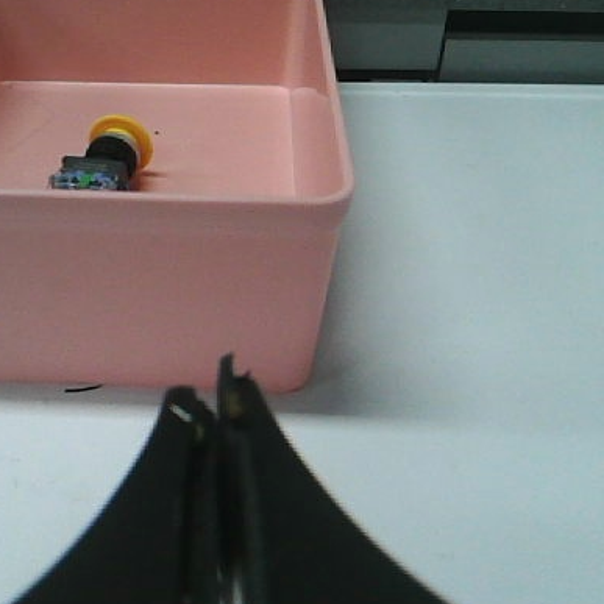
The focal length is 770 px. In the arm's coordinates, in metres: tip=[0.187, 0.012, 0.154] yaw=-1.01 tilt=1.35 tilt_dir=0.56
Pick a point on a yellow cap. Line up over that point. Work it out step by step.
Yellow cap: pixel (122, 125)
Going straight down, the gripper lands: below the image
Offset right in the image ≈ -0.050 m
Offset up in the image ≈ 0.322 m
Image right, in the arm's axes = (cos(yaw), sin(yaw)) = (cos(-1.01), sin(-1.01)) = (0.532, -0.847)
Image up, in the arm's axes = (-sin(yaw), cos(yaw)) = (0.847, 0.532)
Move = offset right × image right + offset up × image up = -0.050 × (0.532, -0.847) + 0.322 × (0.847, 0.532) = (0.246, 0.214) m
Goal = tip + move = (0.187, 0.012) + (0.246, 0.214) = (0.433, 0.226) m
Distance to move = √(0.246² + 0.214²) = 0.326 m
Lined up already (within 0.02 m)? 0.326 ≥ 0.02, so no
